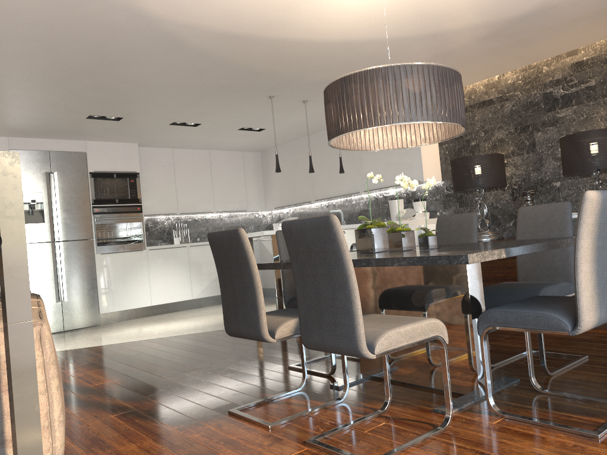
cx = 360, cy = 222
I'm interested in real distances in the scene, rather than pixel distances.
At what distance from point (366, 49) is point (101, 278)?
16.0ft

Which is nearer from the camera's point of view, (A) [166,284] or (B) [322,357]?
(B) [322,357]

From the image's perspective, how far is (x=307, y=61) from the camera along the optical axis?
4.76m

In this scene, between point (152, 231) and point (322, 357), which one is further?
point (152, 231)

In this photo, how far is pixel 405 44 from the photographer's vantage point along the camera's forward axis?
4.57 meters

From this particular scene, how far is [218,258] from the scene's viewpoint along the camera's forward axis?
270 centimetres

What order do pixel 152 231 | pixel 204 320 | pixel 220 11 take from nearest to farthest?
pixel 220 11, pixel 204 320, pixel 152 231

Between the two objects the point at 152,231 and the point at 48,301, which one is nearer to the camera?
the point at 48,301

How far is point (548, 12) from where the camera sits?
4153 mm

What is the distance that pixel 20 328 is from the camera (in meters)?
1.75

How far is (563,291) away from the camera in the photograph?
9.91ft

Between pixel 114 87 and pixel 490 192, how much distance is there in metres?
4.17

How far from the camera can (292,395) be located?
2976 mm

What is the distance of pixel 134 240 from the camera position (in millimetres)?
7393

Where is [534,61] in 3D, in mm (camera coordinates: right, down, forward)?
(1812, -1668, 5420)

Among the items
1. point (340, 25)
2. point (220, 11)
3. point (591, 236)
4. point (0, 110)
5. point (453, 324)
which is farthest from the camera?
point (0, 110)

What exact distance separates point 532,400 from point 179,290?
249 inches

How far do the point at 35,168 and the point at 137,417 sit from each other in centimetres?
511

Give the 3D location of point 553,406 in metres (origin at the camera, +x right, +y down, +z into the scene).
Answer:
(0.89, 0.85, 2.42)

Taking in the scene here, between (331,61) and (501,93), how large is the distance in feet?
7.27

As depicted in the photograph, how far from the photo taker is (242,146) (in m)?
8.46

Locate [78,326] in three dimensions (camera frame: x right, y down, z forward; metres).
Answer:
(-3.69, 1.36, 6.81)

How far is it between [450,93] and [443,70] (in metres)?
0.12
